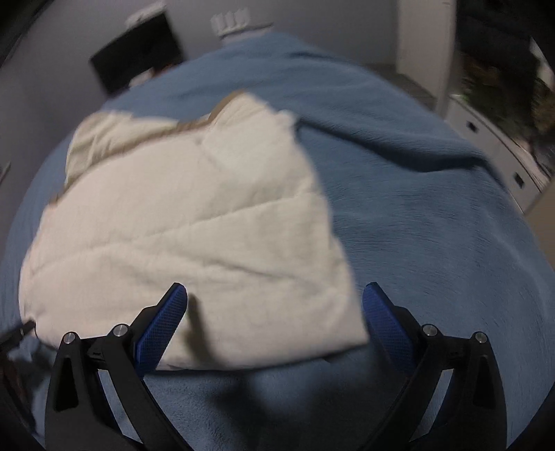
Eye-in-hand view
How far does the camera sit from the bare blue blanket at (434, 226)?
I'd estimate 15.9 cm.
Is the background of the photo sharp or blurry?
The background is blurry.
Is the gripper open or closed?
It is open.
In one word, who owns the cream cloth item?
Unknown
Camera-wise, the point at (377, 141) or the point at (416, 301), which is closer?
That would be the point at (416, 301).
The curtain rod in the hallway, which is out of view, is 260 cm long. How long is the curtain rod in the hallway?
The curtain rod in the hallway is 260 cm long.
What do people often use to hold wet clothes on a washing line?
Clothes pegs
